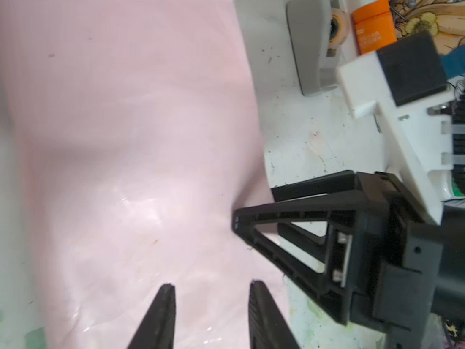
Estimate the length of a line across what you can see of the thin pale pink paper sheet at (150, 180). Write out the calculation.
True size: about 14.3 cm
Opposite edges: (27, 200), (263, 162)
Apparent size = sqrt((263 - 27)^2 + (200 - 162)^2) = 239 px
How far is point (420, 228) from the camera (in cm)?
12.6
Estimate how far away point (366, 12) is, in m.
0.446
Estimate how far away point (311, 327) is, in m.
0.351
